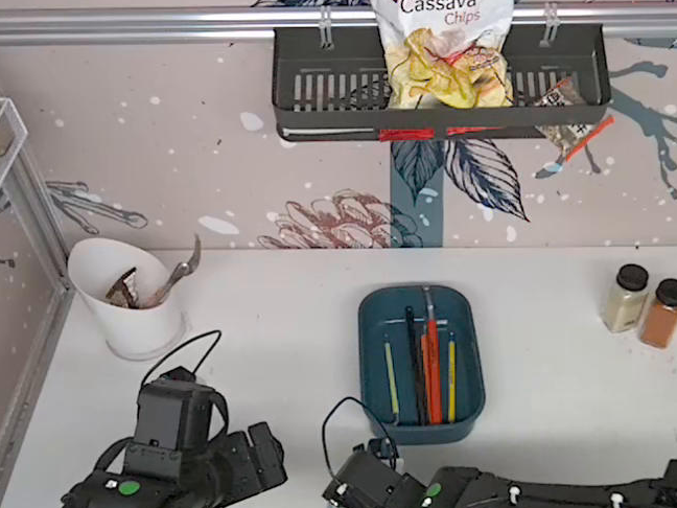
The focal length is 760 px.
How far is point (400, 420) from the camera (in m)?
1.035
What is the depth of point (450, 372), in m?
1.088
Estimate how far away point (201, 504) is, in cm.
69.4
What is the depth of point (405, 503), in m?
0.720
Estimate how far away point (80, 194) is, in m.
1.188
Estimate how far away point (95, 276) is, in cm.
105.1
